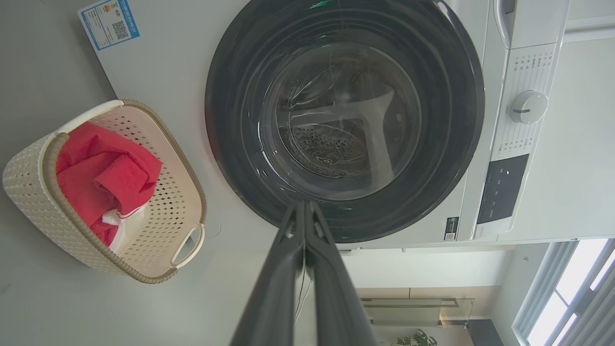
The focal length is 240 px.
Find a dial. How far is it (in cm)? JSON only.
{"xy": [528, 106], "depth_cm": 35.3}
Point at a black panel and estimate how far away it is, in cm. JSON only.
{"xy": [502, 188], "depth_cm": 42.8}
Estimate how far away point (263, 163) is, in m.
0.450
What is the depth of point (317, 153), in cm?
48.6
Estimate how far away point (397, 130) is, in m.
0.436
